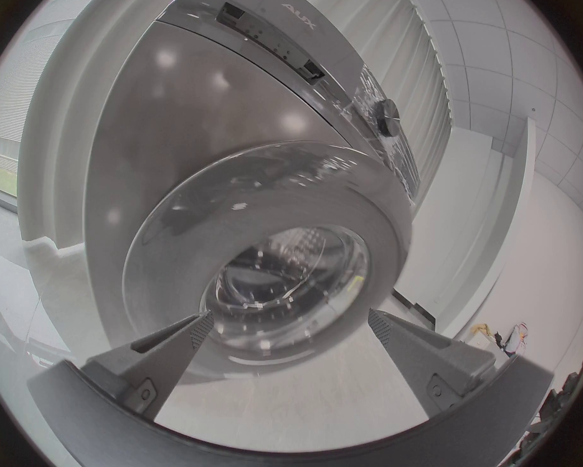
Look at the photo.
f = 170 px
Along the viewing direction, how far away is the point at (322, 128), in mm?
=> ~165 millimetres
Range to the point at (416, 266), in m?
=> ~1.976 metres
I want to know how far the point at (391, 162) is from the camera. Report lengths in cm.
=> ~24.6 centimetres
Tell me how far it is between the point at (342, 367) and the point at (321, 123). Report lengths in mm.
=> ~978 millimetres
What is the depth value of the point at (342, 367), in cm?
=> ~67.6 centimetres
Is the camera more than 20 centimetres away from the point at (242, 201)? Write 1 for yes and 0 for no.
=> 0
